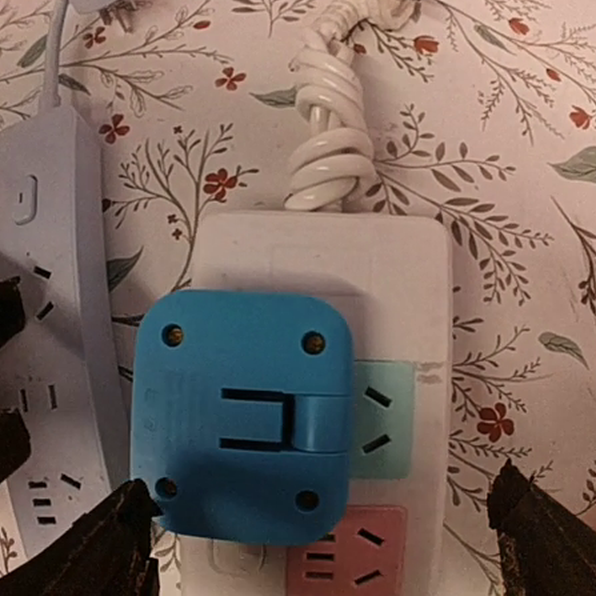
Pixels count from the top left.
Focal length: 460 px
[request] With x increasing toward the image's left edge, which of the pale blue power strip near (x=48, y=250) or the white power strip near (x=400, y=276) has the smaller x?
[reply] The white power strip.
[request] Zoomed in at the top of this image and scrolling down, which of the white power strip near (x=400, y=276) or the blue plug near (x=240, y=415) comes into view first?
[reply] The white power strip.
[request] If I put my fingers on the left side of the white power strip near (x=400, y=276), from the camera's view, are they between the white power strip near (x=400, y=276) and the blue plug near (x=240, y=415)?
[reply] Yes.
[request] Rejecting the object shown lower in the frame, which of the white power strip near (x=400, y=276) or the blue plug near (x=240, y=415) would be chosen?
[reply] The white power strip.
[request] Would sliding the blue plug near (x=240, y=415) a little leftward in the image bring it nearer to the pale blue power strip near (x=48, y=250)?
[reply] Yes.
